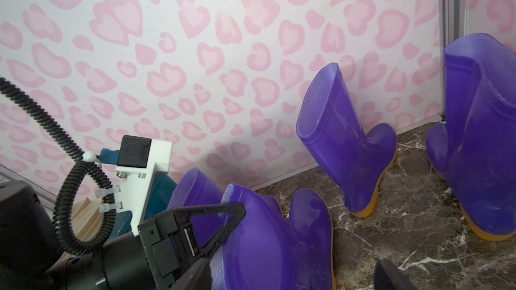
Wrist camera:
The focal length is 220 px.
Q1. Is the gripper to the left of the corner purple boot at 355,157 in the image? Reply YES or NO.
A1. YES

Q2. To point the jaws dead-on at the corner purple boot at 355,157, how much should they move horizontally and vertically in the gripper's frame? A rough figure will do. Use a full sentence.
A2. To center the corner purple boot at 355,157 on the tool axis, the gripper moves 5 inches to the right and 5 inches down.

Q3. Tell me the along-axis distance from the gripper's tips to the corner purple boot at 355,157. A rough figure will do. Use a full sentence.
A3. Counting only the direction the gripper points, the corner purple boot at 355,157 is ahead of the jaw tips by 12 inches.

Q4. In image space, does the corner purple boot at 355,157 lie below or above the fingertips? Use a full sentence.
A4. The corner purple boot at 355,157 appears above the fingertips in the image.

